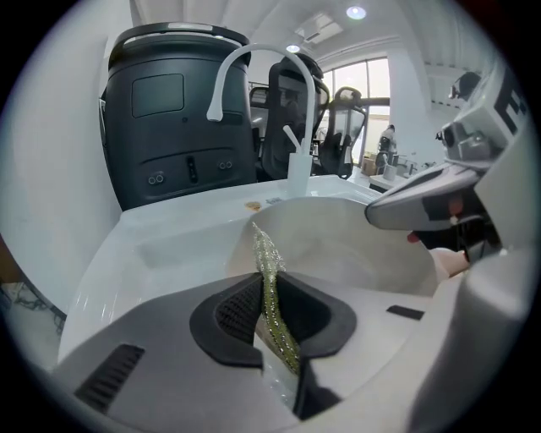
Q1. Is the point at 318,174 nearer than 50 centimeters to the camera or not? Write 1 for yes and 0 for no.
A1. 0

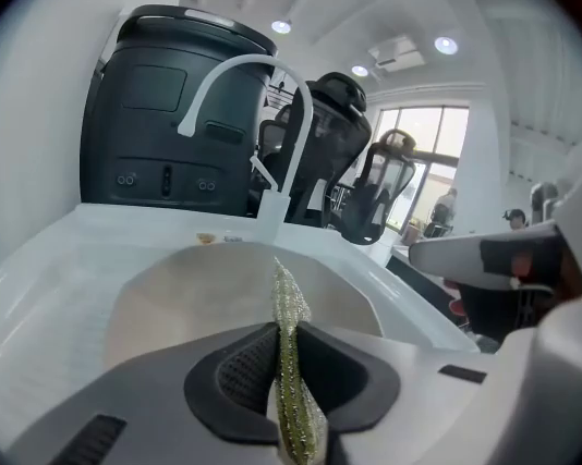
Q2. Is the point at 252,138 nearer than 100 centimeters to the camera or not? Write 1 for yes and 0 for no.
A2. 1

